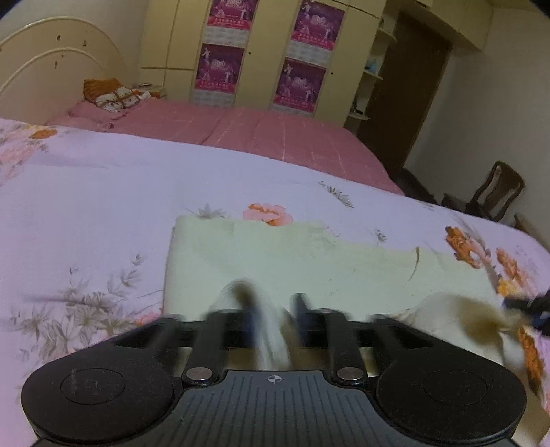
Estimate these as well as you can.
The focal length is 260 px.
Query: how far the spot at (433, 161) from the spot at (285, 201)
Give it in cm.
Result: 322.8 cm
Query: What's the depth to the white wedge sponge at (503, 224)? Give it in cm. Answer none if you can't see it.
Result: none
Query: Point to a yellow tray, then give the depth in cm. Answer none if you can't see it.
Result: none
